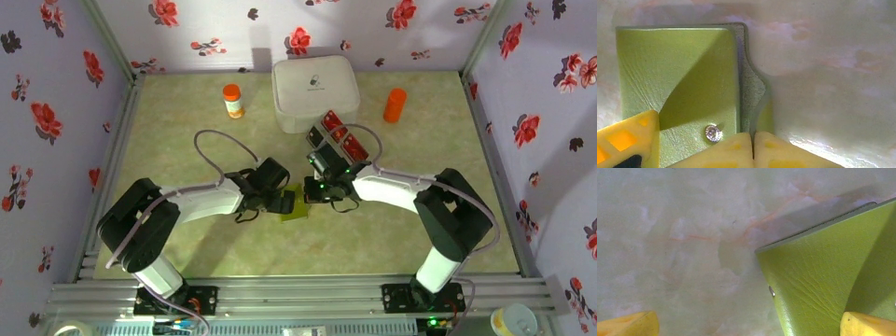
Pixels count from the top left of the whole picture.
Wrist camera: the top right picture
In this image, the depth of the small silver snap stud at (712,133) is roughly 4.7 in.
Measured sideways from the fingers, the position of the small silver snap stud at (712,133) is 0.8 in to the left.
